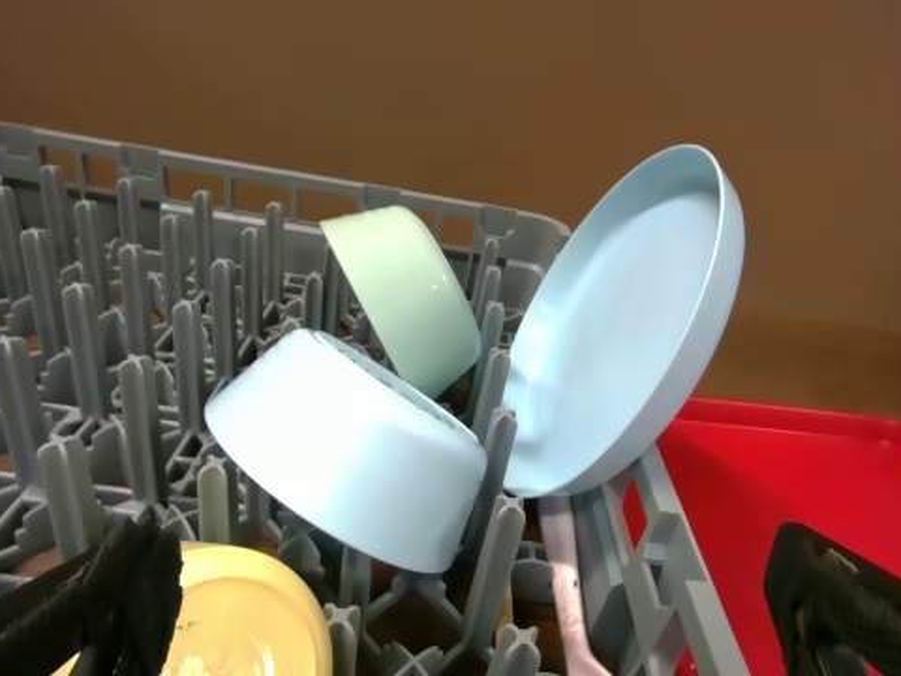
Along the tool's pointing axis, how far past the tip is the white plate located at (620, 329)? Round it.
roughly 9 in
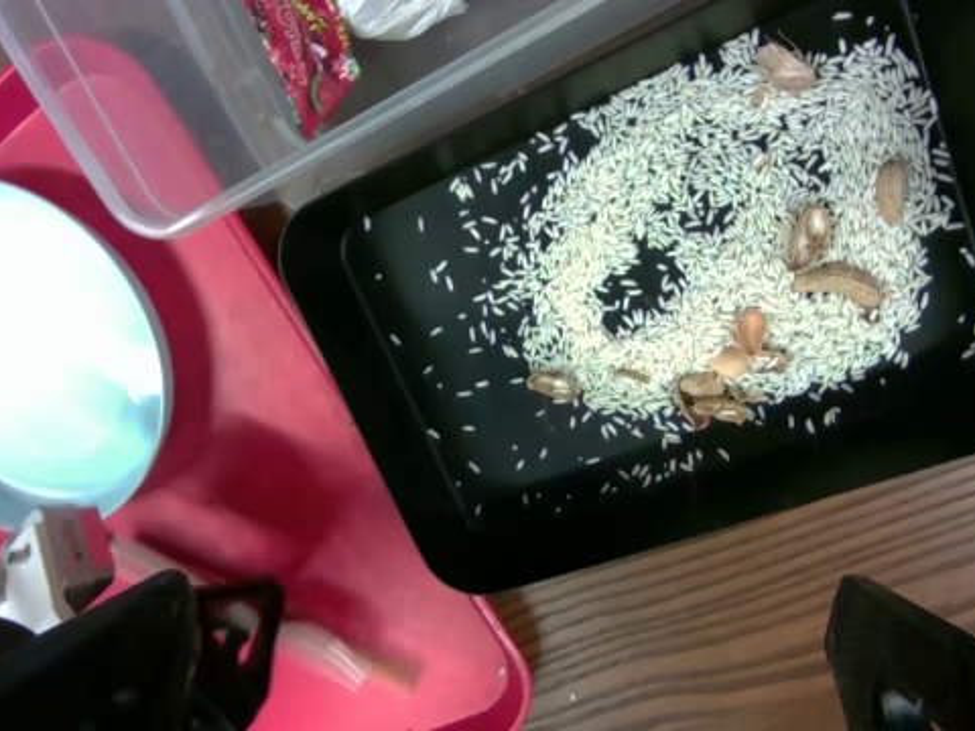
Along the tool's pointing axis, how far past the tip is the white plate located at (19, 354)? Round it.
roughly 10 in
